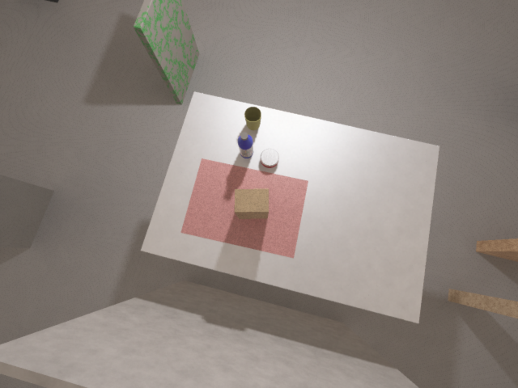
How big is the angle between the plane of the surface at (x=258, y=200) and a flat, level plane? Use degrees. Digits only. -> 0
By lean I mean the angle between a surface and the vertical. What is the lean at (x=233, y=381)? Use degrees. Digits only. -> 0
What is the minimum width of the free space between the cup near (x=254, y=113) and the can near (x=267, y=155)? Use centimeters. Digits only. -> 11.4
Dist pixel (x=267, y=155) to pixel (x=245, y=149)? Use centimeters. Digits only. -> 11.7
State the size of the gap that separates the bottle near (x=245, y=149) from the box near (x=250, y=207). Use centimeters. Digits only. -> 19.2
